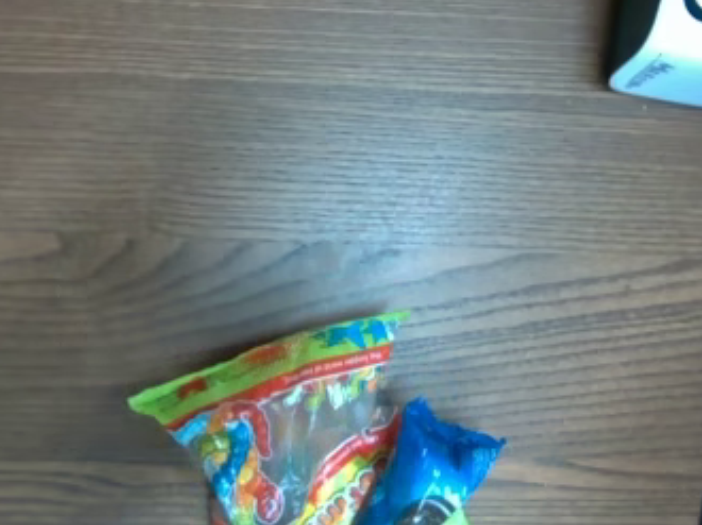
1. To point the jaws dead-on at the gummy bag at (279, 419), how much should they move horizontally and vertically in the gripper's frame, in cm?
left 2.3, then down 14.3
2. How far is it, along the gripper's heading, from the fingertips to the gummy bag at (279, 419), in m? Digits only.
0.190
